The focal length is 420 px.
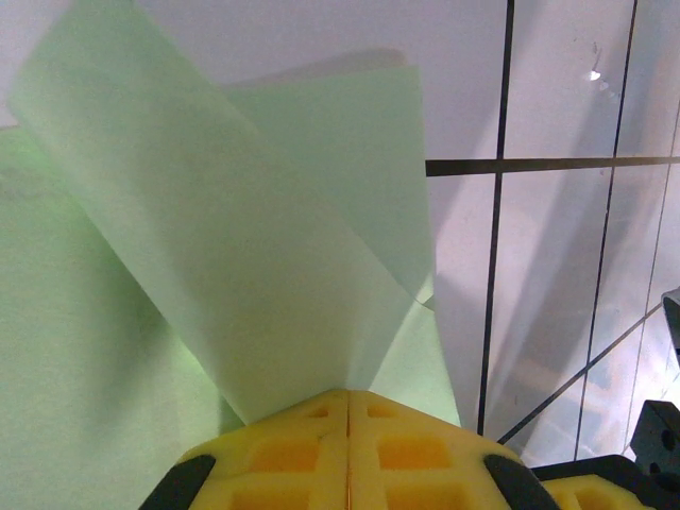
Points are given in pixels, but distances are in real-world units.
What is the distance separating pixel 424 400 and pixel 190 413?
0.066 meters

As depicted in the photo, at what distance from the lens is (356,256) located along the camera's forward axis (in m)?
0.088

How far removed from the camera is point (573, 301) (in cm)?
18.1

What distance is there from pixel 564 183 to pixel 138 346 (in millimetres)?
152

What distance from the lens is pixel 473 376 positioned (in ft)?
0.438

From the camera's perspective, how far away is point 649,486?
0.128 meters

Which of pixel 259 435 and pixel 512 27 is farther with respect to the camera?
pixel 512 27

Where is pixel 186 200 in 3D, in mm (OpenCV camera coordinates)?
(-23, -9, 63)

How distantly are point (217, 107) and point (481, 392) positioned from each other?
12.1cm

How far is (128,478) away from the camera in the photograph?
66 mm

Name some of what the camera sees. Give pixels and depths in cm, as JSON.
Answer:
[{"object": "paper", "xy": [244, 244], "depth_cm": 7.0}]

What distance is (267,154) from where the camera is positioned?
0.070m

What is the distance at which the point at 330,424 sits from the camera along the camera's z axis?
0.243 feet

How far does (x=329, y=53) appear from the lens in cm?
7.7

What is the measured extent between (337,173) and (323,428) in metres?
0.047

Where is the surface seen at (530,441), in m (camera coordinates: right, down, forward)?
(0.081, 0.077, 0.175)

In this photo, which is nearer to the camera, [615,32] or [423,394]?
[423,394]
